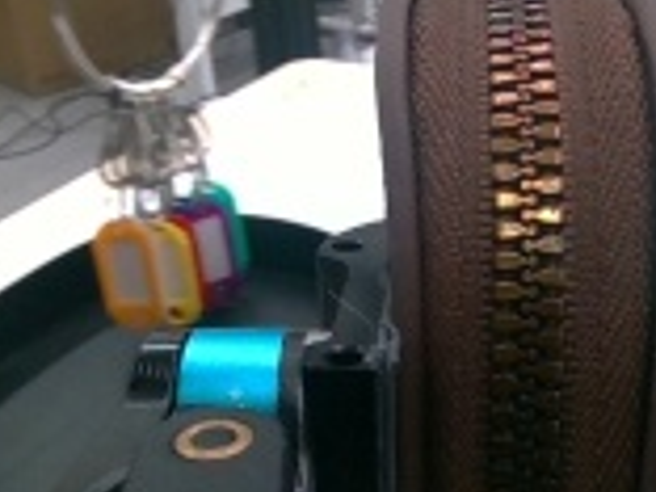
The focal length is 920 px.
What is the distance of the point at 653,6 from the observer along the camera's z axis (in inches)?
3.46

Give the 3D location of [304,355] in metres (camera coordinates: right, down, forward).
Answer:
(-0.002, 0.010, 0.084)

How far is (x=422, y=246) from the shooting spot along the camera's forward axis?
0.272ft

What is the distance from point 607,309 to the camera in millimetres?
80

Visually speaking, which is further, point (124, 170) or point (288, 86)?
point (288, 86)

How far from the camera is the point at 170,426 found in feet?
0.25

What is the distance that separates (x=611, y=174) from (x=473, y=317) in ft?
0.06

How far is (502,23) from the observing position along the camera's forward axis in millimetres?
88

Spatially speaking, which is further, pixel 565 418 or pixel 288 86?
pixel 288 86

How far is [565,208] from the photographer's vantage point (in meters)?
0.08

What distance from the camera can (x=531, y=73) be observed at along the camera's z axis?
0.08 m

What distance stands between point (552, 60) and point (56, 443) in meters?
0.30

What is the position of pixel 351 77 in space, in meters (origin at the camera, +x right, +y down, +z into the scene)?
(0.019, -0.122, 0.674)

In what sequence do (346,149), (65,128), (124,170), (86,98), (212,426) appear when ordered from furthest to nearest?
(86,98) > (65,128) > (346,149) > (124,170) > (212,426)

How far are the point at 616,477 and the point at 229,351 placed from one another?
0.130ft

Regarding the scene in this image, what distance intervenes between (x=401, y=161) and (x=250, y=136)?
19.97 inches

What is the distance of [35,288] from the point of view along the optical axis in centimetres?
39.0

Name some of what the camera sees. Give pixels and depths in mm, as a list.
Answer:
- pouch (531, 355): 81 mm
